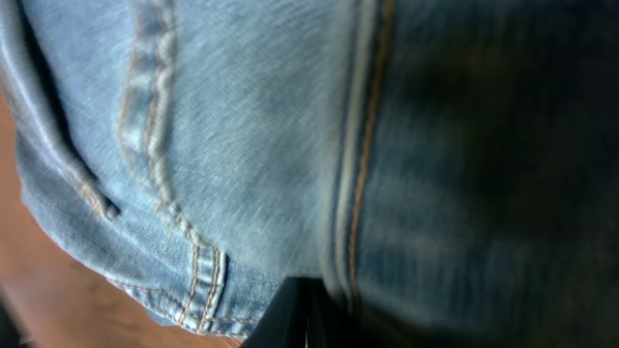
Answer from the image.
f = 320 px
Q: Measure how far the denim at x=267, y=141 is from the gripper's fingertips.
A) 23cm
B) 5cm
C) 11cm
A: B
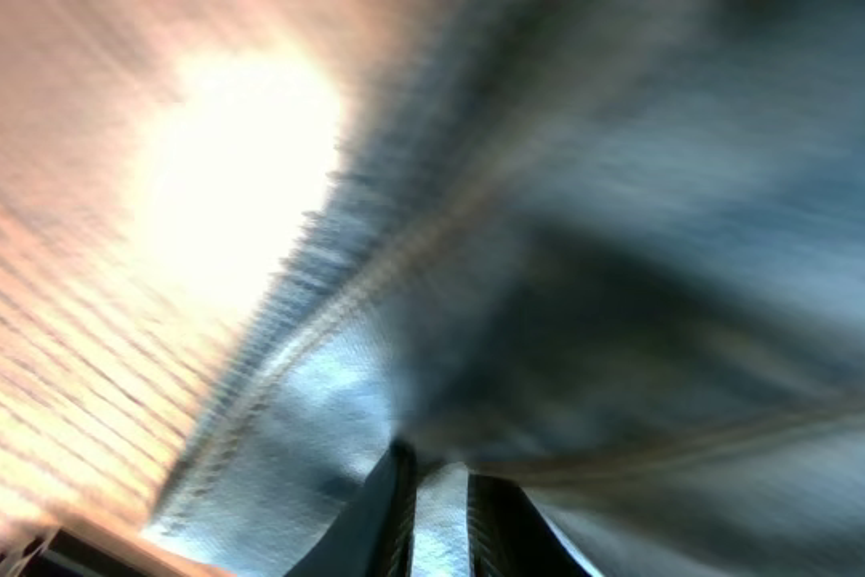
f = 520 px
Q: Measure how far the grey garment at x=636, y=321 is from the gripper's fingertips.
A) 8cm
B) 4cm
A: B
